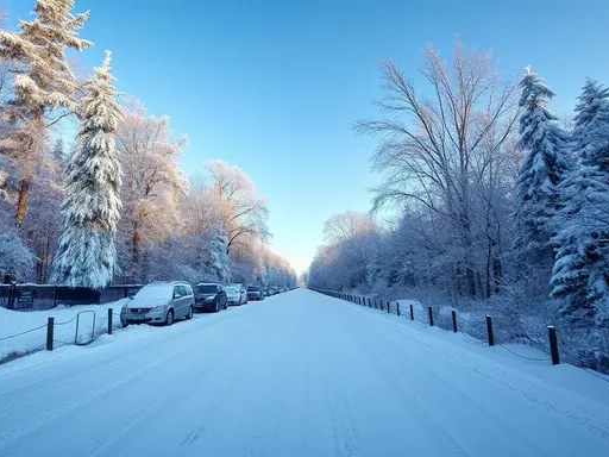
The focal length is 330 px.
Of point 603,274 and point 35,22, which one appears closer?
point 603,274

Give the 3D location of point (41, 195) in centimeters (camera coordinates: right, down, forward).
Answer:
(-2034, -251, 2293)

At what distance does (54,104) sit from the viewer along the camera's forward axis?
16.5 metres

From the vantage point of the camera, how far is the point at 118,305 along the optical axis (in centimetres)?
1766

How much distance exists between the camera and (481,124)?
22761 mm

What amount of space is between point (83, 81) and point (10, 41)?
579 centimetres

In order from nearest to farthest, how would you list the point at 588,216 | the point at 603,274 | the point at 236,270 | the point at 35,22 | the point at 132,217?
the point at 588,216 → the point at 603,274 → the point at 35,22 → the point at 132,217 → the point at 236,270

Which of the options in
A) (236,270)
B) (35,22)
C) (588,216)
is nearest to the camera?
(588,216)

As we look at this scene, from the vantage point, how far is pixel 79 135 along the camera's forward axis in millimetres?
18530

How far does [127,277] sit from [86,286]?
9071 millimetres

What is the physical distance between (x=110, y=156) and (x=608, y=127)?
2091 cm

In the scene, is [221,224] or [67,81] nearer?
[67,81]

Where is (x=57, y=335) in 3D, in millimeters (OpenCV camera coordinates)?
(-7825, 3376, 9475)

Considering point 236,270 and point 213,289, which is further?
point 236,270

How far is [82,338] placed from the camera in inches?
378

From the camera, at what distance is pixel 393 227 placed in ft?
148

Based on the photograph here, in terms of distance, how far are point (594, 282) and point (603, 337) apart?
4473 millimetres

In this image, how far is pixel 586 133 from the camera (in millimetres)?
6799

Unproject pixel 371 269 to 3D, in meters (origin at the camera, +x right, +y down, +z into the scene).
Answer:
(10.38, 6.61, 54.16)

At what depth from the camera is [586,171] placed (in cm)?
1228

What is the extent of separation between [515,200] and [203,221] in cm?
3158

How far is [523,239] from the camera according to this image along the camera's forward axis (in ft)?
59.4

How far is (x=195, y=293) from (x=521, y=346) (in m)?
17.5
